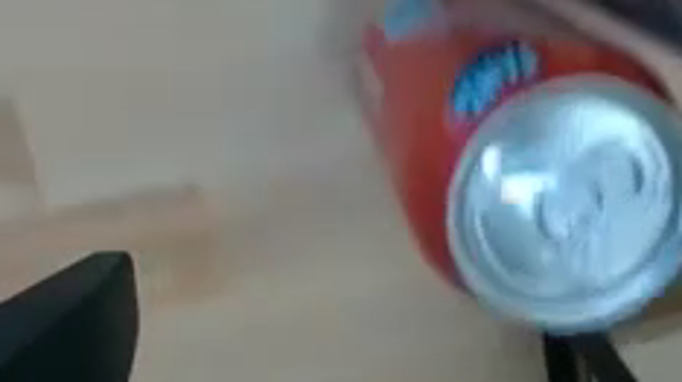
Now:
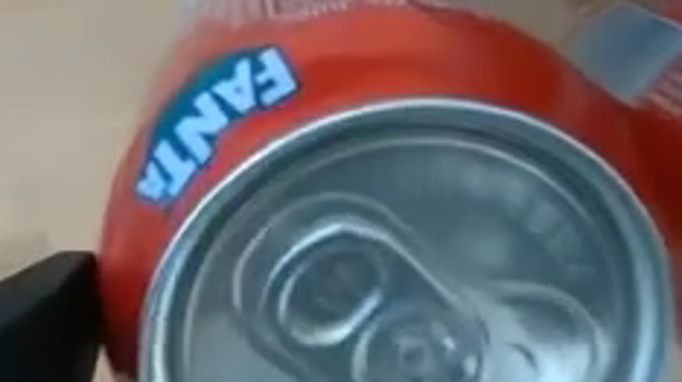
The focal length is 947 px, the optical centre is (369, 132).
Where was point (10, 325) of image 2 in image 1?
on the gripper
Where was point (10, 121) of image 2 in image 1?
out of view
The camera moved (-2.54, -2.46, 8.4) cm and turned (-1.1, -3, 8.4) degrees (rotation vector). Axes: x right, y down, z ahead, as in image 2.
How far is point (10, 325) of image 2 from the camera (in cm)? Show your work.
Same point in image 1: it moves with the camera, so can't triangulate
Depth by eye: about 8.4 cm
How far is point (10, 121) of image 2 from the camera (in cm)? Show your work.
Same point in image 1: out of view, so can't triangulate
Depth by eye: about 20.7 cm
